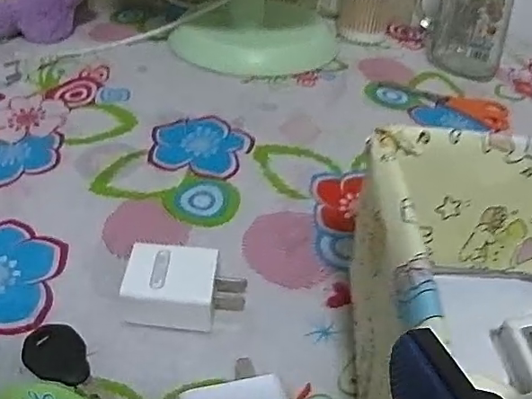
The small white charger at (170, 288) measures 4.3 cm across.
